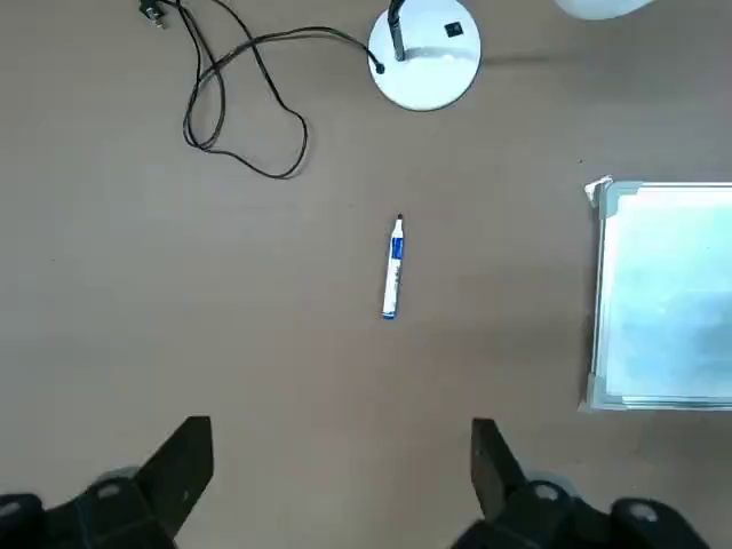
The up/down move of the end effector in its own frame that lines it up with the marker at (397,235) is 2.2in up.
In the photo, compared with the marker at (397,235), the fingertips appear lower.
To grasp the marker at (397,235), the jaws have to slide right.
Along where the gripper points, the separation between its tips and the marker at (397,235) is 16.9in.
